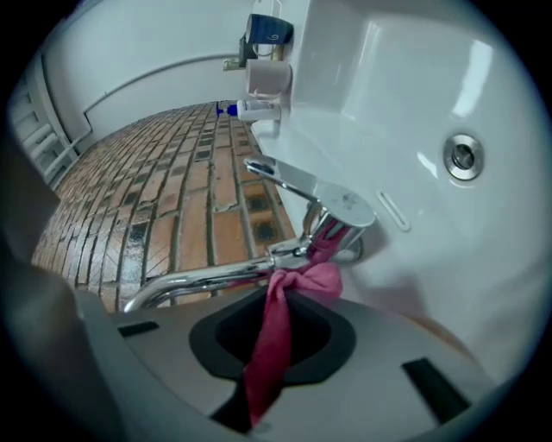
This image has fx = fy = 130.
Which of the bottle seen at (247, 109) and the faucet seen at (208, 277) is at the front, depth-wise?
[A] the bottle [B] the faucet
Answer:
B
Please report the distance between the lens and point (297, 124).
[A] 10 in [B] 27 in [C] 16 in [D] 43 in
Answer:
A
Camera-to-handle seen at (341, 206) range?
[A] 2 in [B] 3 in
Answer:
B
Is the distance from the camera to point (202, 189) smaller than the distance from the camera to point (206, 264)?
[A] Yes [B] No
Answer:
B
At what distance from the camera does point (257, 245) appear?
[A] 5 in [B] 2 in [C] 8 in [D] 4 in
Answer:
C
